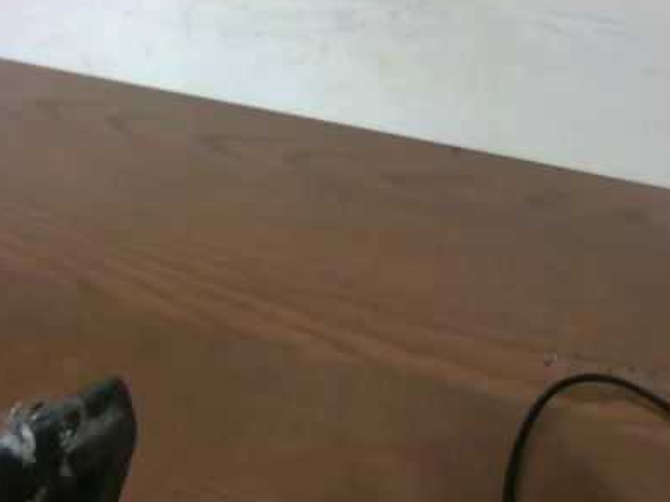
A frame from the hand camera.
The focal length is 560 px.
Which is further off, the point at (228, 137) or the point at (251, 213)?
point at (228, 137)
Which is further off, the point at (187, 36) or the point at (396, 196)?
point at (187, 36)
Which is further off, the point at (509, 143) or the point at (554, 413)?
point at (509, 143)
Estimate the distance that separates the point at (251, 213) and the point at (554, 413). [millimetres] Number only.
281
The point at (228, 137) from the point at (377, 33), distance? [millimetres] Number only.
187
